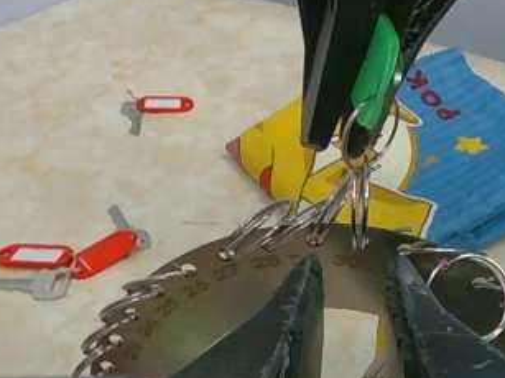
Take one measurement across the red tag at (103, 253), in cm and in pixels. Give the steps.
Real size ~ 4.4 cm
Edges: (73, 270), (137, 236)
Apparent size = sqrt((137 - 73)**2 + (270 - 236)**2) = 72 px
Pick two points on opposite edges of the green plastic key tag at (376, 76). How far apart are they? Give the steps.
Real size ~ 2.3 cm
Edges: (360, 126), (392, 29)
Apparent size = sqrt((392 - 360)**2 + (126 - 29)**2) = 102 px
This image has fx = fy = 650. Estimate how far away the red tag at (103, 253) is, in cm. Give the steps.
Distance = focal length * real size / apparent size = 650 * 4.4 / 72 = 39.7 cm
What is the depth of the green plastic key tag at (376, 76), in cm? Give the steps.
Distance = focal length * real size / apparent size = 650 * 2.3 / 102 = 14.7 cm
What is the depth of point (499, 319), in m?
0.172
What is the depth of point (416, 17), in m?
0.146
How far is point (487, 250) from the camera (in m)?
0.443
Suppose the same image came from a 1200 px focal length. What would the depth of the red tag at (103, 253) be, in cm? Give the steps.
Distance = focal length * real size / apparent size = 1200 * 4.4 / 72 = 73.3 cm
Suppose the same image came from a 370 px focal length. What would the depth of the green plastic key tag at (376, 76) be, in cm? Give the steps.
Distance = focal length * real size / apparent size = 370 * 2.3 / 102 = 8.3 cm
